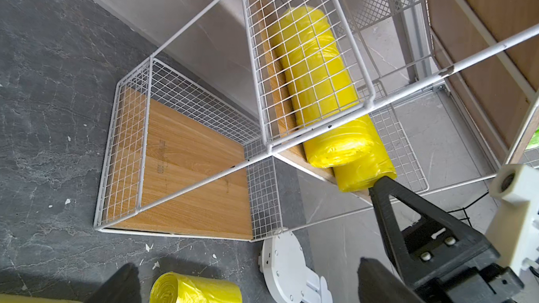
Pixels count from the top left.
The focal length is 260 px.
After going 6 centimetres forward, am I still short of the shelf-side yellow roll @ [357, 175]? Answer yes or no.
yes
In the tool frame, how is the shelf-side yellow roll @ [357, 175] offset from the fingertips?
9.1 centimetres right; 4.5 centimetres down; 12.2 centimetres forward
